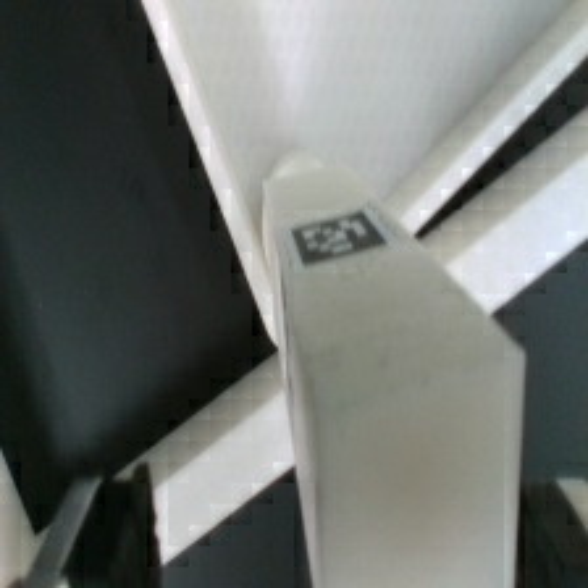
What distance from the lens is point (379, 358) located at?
0.064 meters

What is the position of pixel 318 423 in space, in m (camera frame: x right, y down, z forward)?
(0.003, 0.011, 0.058)

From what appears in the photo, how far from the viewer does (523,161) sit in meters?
0.180

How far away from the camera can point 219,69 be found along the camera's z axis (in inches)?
7.13

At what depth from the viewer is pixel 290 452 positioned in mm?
183

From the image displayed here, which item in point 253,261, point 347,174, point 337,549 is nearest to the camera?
point 337,549

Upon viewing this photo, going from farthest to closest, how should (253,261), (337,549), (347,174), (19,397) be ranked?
(19,397)
(253,261)
(347,174)
(337,549)

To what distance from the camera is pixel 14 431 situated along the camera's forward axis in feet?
0.661

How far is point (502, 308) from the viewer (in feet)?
0.702

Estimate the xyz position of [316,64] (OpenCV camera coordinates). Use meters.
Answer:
(0.008, -0.056, 0.185)

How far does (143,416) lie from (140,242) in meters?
0.050

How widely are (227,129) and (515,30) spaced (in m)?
0.134

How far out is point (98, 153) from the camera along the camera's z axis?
7.32 inches

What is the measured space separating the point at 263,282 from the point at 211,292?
0.126ft

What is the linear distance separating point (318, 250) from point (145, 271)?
123mm

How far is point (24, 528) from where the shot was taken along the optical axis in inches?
8.09

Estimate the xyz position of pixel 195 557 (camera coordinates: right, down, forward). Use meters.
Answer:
(-0.054, 0.080, 0.220)

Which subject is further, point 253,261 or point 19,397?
point 19,397

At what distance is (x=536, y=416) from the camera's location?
22.5 cm

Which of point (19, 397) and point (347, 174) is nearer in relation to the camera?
point (347, 174)

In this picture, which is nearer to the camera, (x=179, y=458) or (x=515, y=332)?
(x=179, y=458)

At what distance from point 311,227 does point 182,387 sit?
117 mm

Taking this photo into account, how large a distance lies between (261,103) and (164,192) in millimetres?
50
